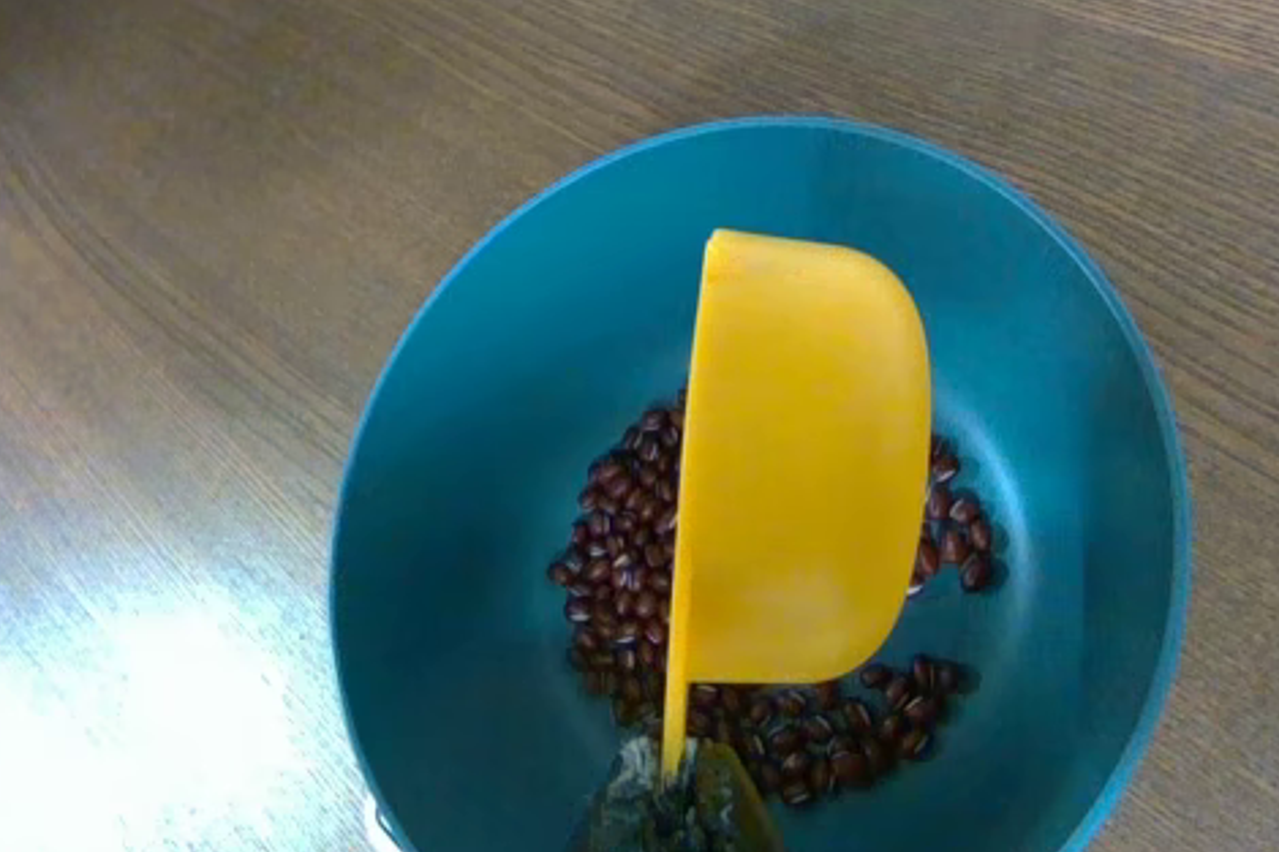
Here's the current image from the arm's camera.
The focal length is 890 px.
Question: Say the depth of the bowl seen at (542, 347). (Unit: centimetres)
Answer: 22.5

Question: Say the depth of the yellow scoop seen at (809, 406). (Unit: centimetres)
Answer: 9.9

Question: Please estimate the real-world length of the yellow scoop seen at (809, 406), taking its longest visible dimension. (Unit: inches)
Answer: 2.1

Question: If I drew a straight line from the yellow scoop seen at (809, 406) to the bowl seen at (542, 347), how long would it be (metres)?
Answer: 0.138

